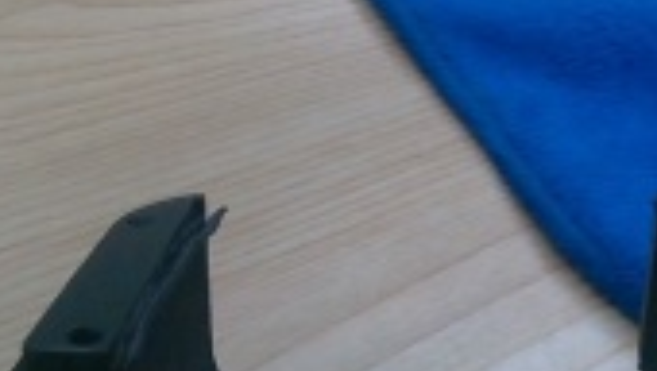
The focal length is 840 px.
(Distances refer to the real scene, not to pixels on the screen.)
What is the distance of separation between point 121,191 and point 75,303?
0.097 metres

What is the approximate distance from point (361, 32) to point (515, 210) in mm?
58

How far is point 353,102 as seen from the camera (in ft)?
0.616

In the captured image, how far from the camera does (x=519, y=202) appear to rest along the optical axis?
174mm

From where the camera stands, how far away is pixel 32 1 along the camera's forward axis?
0.657 ft

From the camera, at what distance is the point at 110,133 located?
179 millimetres

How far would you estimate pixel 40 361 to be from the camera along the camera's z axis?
0.228 ft

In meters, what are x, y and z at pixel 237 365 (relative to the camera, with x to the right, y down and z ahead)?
(-0.016, 0.032, 0.150)

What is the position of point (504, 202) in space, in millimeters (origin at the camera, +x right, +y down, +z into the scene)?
(37, 4, 174)

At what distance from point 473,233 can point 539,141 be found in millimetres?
29

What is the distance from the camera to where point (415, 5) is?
0.668 ft

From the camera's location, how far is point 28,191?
17.0cm

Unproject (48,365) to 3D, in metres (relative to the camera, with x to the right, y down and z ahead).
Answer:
(-0.023, 0.015, 0.069)

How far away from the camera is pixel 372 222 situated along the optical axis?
170 mm

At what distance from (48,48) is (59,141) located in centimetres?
2.7

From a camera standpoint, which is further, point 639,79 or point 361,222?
point 639,79

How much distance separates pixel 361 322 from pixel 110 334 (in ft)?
0.297

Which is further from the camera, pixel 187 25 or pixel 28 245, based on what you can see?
pixel 187 25

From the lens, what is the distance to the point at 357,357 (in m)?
0.153

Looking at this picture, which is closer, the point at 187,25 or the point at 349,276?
the point at 349,276
